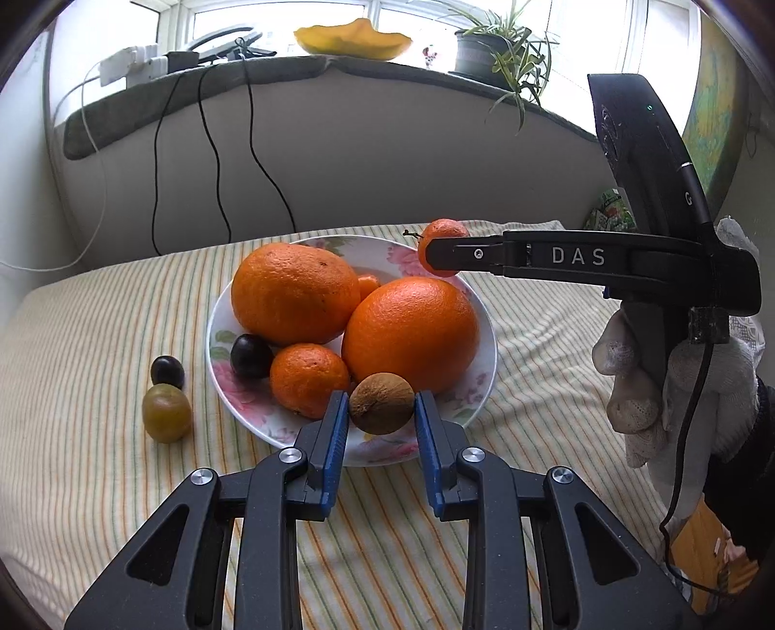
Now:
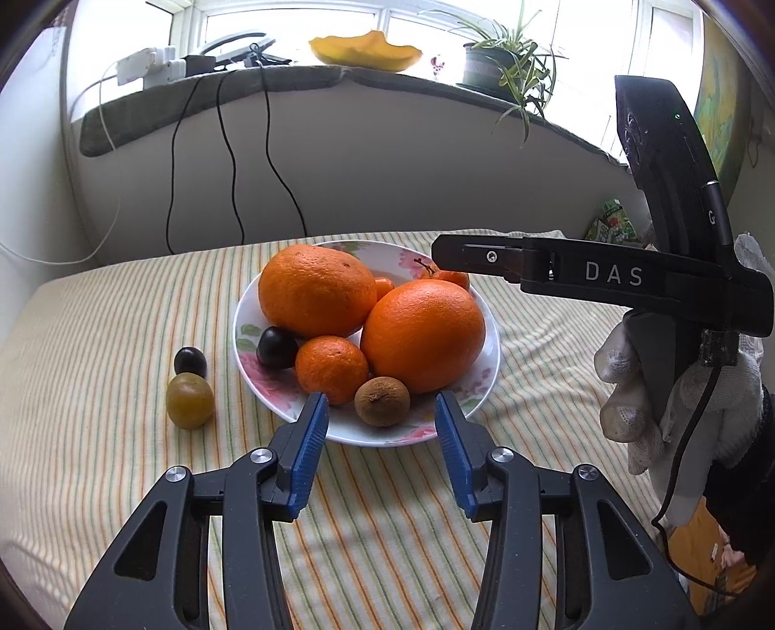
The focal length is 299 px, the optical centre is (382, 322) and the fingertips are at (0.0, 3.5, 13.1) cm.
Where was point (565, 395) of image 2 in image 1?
[567, 397]
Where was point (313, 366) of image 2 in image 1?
[287, 379]
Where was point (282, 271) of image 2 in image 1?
[253, 274]
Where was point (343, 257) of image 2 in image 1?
[320, 255]
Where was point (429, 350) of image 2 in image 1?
[416, 357]
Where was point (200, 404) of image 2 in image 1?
[176, 417]
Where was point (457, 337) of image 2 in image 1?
[448, 340]
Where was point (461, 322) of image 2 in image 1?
[452, 324]
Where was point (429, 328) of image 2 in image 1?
[416, 333]
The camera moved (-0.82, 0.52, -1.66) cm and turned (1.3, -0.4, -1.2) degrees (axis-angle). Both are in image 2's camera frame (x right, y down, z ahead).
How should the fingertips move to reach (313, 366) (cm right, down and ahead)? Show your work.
Same point in image 1: (287, 379)
Lens distortion: too large to triangulate
Estimated depth ~ 14.2 cm
Right of the camera ~ -3.4 cm
Down from the camera ~ 2.2 cm
Offset = (right, down, depth) - fingertips = (-3.4, 2.2, 14.2) - (0.0, 3.5, 13.1) = (-3.4, -1.3, 1.1) cm
Between the fingers? maybe
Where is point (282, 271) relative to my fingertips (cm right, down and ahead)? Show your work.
Same point in image 1: (253, 274)
Lens distortion: too large to triangulate
Estimated depth ~ 15.4 cm
Right of the camera ~ -5.4 cm
Down from the camera ~ -2.8 cm
Offset = (right, down, depth) - fingertips = (-5.4, -2.8, 15.4) - (0.0, 3.5, 13.1) = (-5.4, -6.3, 2.3) cm
Between the fingers? no
